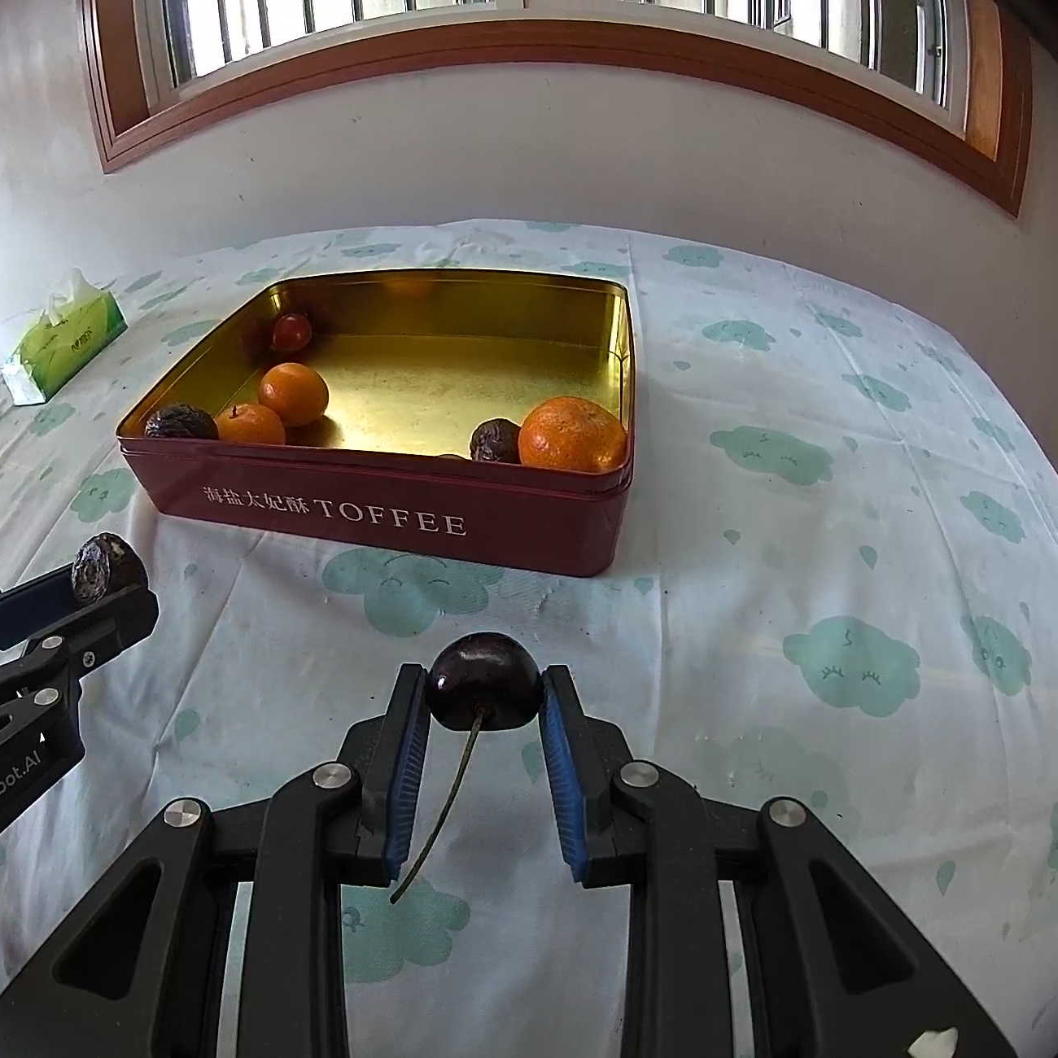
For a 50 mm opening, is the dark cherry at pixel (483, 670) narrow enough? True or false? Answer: True
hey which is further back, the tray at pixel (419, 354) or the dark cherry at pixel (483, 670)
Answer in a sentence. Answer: The tray is farther.
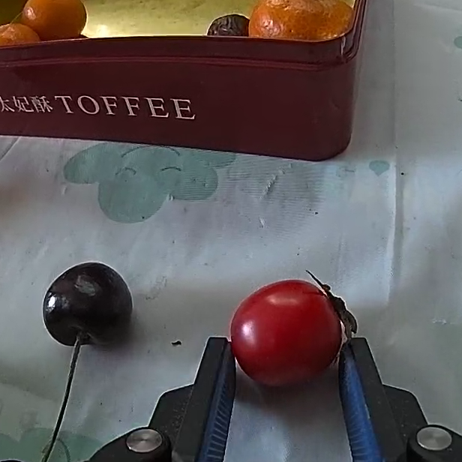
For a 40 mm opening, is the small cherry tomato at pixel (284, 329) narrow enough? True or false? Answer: True
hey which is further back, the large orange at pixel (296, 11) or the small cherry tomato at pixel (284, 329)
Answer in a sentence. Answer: The large orange is farther.
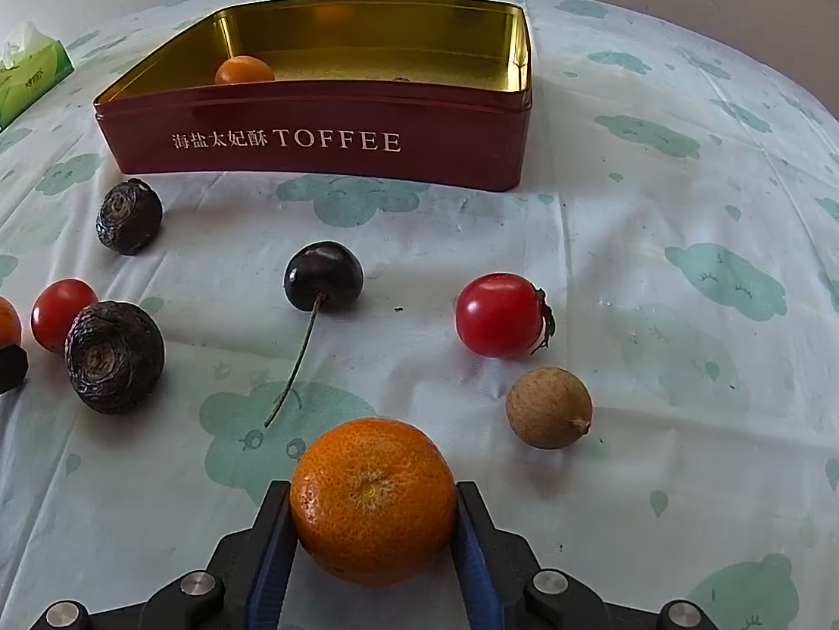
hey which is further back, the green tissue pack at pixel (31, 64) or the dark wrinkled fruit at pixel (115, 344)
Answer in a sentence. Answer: The green tissue pack is farther.
